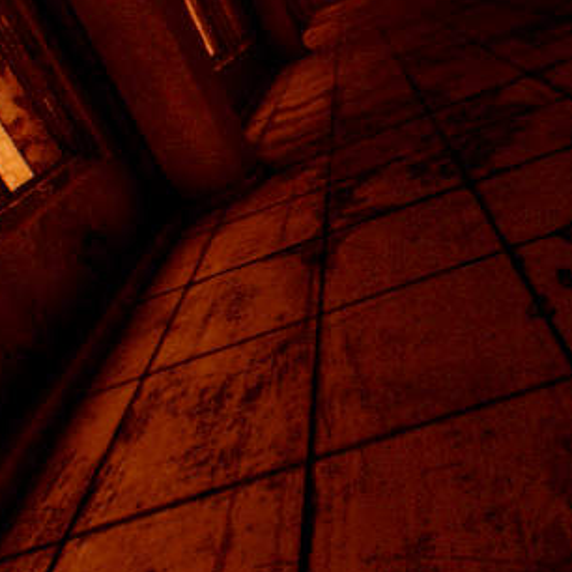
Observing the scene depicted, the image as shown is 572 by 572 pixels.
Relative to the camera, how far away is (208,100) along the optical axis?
2929 millimetres

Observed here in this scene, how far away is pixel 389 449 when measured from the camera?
1160 millimetres

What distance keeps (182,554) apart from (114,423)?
23.5 inches

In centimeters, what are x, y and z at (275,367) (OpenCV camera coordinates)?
(-2, 20, 159)

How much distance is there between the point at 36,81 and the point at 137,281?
1.00 meters

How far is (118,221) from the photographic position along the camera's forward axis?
9.10 ft

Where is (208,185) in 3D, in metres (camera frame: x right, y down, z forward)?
(-0.38, -0.52, 3.13)

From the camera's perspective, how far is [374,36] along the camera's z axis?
6726mm

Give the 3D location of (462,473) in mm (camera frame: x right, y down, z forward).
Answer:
(311, 323, 1031)

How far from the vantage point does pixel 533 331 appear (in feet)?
4.09

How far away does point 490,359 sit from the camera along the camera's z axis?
1.24m

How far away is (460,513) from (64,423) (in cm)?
125

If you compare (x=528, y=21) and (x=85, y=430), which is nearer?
(x=85, y=430)

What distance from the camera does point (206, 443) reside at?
1.45m

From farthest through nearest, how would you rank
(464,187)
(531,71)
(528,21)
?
1. (528,21)
2. (531,71)
3. (464,187)

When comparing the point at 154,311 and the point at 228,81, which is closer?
the point at 154,311

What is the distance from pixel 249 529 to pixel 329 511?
16 centimetres

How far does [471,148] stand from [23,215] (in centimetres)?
171

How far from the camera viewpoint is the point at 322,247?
2120 millimetres

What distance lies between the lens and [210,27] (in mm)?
5774

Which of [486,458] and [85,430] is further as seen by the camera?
[85,430]

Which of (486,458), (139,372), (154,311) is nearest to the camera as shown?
(486,458)

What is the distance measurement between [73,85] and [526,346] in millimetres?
2373
